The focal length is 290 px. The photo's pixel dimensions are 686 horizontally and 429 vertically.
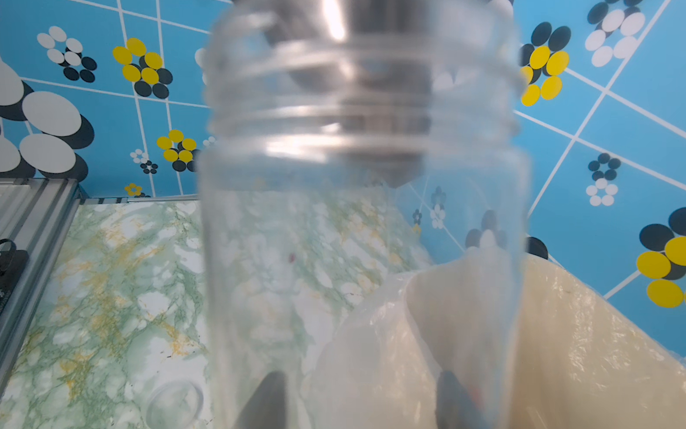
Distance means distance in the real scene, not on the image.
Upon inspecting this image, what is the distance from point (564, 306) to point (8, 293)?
0.691 metres

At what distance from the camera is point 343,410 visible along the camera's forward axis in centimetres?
7.5

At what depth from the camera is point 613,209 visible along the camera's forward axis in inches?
15.66

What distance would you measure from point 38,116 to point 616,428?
90.5 cm

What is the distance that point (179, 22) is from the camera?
543 millimetres

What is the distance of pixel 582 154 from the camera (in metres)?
0.427

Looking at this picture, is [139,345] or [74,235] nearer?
[139,345]

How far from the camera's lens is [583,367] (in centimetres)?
25.4

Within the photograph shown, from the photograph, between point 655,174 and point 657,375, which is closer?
point 657,375

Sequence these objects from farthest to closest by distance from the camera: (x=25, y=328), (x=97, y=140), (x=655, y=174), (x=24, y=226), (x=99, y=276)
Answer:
(x=97, y=140)
(x=24, y=226)
(x=99, y=276)
(x=25, y=328)
(x=655, y=174)

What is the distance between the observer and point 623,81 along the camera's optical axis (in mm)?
384

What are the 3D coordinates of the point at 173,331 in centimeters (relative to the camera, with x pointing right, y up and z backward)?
(-24.7, -16.0, -42.7)

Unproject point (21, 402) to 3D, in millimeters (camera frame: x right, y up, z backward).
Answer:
(-358, -195, -327)

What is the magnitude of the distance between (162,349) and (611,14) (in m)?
0.749

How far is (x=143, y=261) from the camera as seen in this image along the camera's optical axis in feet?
1.672

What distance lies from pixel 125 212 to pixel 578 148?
31.79 inches

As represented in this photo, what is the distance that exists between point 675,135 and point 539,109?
0.172m

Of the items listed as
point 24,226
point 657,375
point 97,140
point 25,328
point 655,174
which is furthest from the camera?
point 97,140

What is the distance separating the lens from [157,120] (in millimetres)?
616

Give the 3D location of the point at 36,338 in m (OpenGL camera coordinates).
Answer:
(-0.395, -0.149, -0.380)

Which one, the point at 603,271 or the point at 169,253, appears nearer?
the point at 603,271

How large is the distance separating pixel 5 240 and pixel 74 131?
21.5 cm

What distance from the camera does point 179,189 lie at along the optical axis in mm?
707
